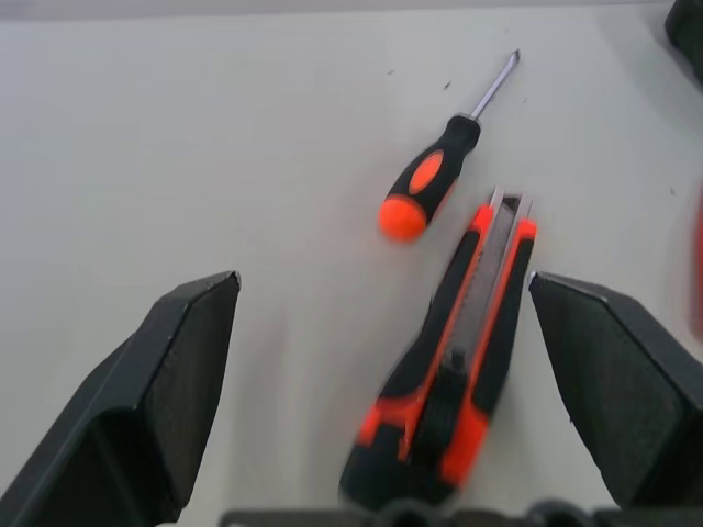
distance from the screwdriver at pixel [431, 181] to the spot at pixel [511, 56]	0.13 m
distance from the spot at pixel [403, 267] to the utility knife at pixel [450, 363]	0.05 m
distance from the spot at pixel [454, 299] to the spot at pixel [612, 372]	0.09 m
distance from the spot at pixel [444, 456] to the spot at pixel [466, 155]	0.14 m
